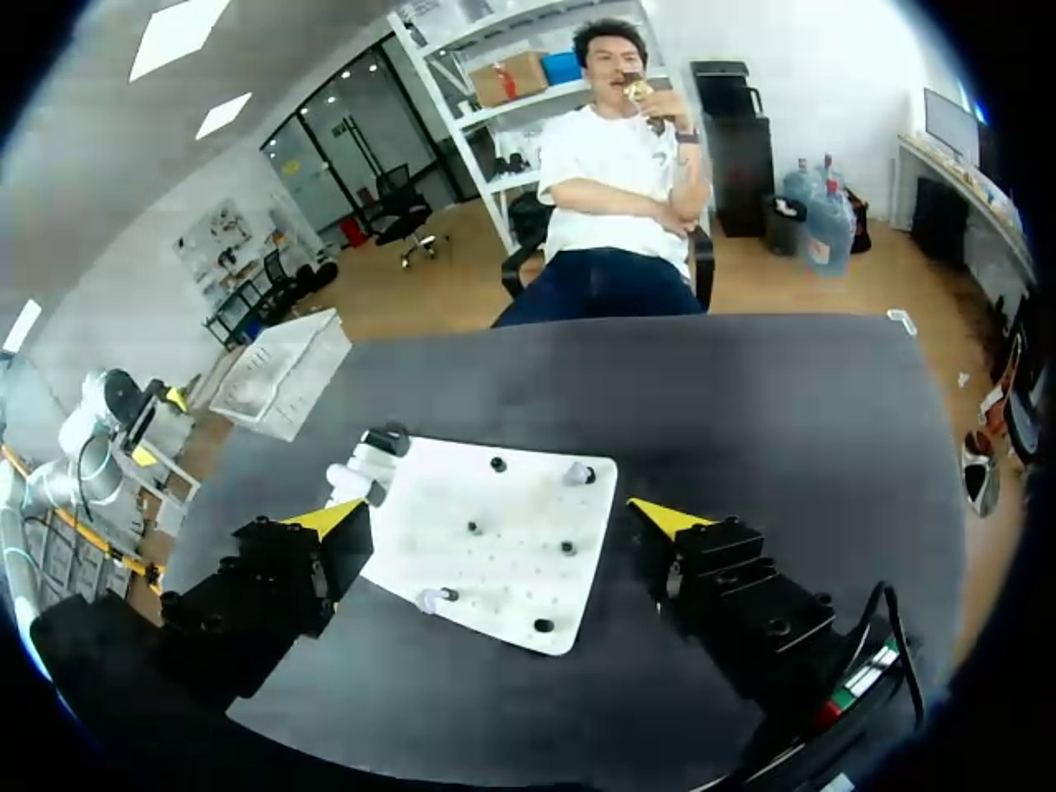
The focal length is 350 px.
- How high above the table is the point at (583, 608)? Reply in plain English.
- It's 0.0 inches up.
